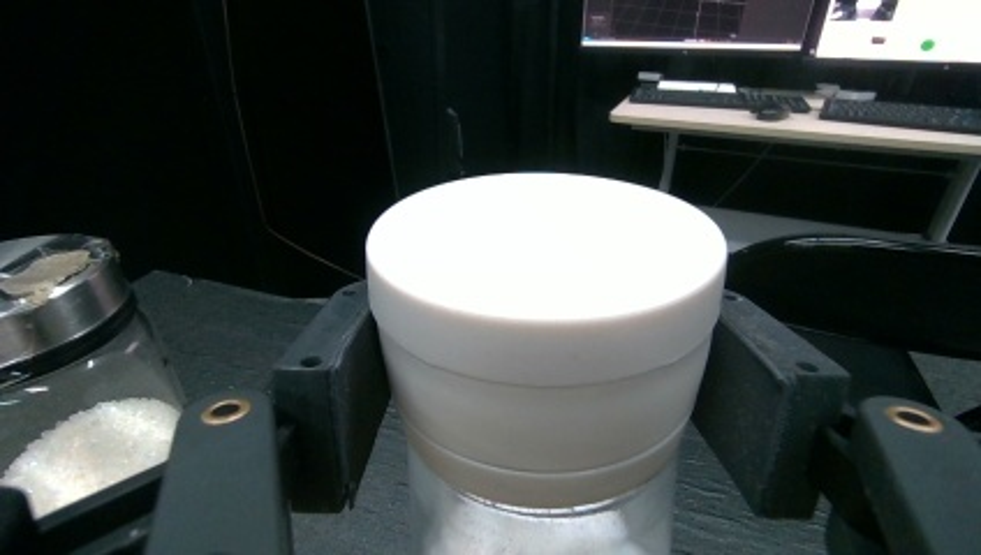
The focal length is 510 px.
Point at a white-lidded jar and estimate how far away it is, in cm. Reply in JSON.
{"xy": [544, 348], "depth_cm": 6.3}
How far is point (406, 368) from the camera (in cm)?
7.5
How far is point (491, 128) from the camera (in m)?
1.96
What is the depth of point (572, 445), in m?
0.07
